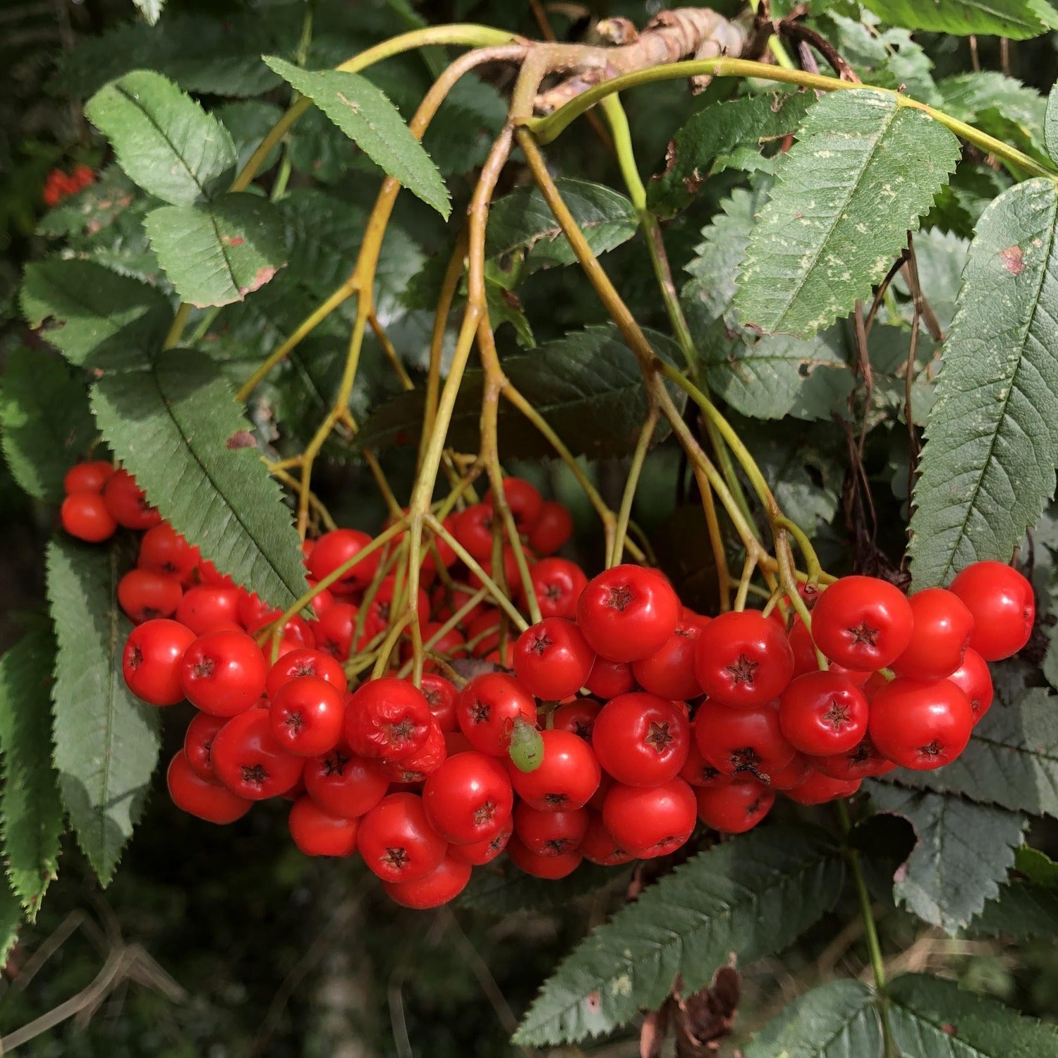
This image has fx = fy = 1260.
closer one? the drooping berry bunch / the green leaflet near [95, 702] -> the drooping berry bunch
Can I get the width of the green leaflet near [95, 702] in millimetres? -> 11 mm
need distance the red berry near [743, 659] to the drooping berry bunch near [544, 692]
(in millimetres) -> 18 mm
